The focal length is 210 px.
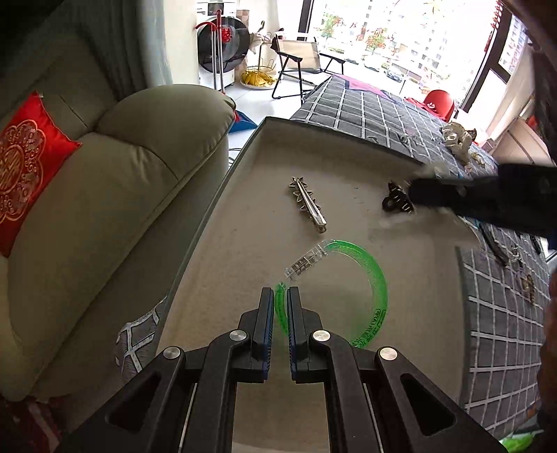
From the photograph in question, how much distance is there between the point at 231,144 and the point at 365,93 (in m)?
0.856

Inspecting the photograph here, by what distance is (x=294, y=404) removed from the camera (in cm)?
10.5

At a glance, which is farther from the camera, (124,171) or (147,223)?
(147,223)

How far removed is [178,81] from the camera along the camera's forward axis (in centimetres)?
64.3

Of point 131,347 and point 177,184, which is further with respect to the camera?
point 177,184

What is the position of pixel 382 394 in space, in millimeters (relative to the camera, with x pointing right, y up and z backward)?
(34, -52, -52)

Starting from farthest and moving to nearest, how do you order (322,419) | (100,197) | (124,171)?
(124,171)
(100,197)
(322,419)

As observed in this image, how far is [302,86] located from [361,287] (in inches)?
64.30

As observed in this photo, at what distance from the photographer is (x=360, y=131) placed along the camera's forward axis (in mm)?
281

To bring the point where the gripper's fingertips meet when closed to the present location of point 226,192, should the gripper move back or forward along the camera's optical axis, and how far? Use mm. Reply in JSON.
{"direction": "forward", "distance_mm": 27}

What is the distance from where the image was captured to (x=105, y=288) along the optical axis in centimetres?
31.3

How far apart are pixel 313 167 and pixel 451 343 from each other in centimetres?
22.0

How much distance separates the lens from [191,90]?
393mm

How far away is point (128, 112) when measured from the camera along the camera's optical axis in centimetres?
38.9

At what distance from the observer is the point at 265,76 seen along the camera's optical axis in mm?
1558

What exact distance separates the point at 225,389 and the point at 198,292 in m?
0.090

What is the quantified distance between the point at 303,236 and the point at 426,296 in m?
0.122

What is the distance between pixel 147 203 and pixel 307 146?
298mm

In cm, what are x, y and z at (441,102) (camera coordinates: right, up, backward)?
(133.8, 112.8, -113.2)

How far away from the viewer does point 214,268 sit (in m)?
0.144

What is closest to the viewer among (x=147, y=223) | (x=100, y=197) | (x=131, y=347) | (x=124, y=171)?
(x=131, y=347)

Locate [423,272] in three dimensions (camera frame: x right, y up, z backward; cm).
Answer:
(12.9, -3.1, -16.2)

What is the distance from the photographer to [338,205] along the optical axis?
188 millimetres

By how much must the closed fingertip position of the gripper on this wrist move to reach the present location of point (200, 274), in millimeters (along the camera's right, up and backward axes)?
(-53, 11, -6)

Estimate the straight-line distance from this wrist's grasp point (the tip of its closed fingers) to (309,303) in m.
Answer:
0.023

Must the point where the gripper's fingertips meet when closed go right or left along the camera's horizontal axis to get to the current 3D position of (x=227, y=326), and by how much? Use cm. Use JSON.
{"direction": "left", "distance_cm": 3.4}
